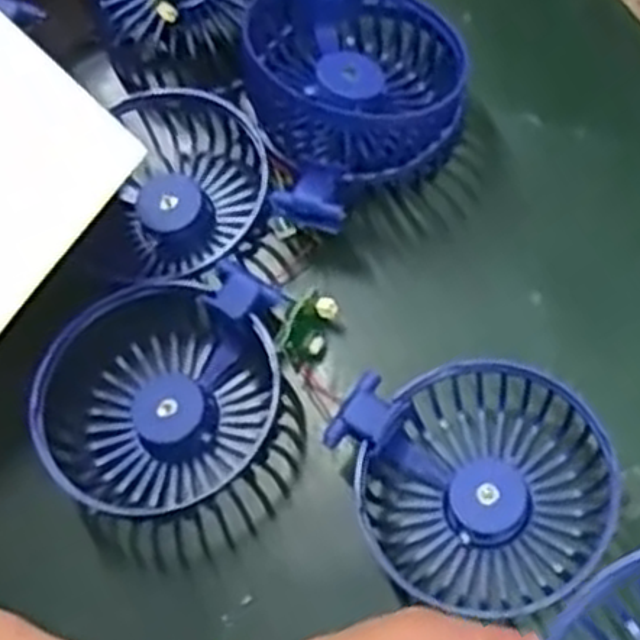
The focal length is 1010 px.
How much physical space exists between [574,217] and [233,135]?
6.07 inches

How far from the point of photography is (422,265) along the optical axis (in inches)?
16.69

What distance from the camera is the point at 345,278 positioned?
1.392ft

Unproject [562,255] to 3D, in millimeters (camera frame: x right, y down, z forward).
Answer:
(100, -27, 409)

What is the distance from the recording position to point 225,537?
0.395 metres

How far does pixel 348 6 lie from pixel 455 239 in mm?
109

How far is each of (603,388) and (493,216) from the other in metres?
0.089

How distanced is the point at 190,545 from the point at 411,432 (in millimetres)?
92

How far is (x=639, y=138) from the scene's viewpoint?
0.422 meters

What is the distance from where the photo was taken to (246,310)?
0.386 m

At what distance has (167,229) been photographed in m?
0.428

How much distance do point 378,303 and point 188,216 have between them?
8.6 centimetres

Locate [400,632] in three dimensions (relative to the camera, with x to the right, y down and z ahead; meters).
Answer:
(0.021, 0.080, 0.258)

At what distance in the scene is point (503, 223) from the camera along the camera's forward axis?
0.421m

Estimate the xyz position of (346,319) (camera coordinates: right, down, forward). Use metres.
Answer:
(0.012, 0.000, 0.423)

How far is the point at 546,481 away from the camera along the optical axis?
365 mm

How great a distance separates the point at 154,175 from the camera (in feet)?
1.448

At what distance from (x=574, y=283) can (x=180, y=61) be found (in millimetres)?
203
